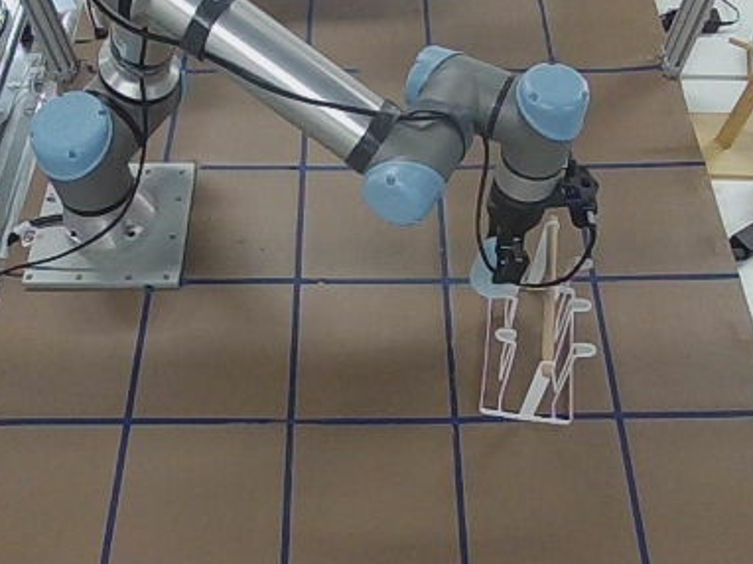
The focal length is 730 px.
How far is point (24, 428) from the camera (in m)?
1.05
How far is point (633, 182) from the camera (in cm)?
127.5
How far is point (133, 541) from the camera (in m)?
0.98
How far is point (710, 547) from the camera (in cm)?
96.5
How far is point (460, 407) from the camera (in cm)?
106.9
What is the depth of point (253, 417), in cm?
106.3
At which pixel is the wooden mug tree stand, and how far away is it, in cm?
(740, 141), 139.9 cm
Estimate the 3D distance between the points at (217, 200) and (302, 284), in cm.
23.2
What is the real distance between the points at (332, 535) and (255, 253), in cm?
48.0
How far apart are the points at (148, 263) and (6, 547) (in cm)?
46.5
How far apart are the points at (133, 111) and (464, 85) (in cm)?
55.2
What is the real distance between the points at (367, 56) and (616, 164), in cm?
52.5
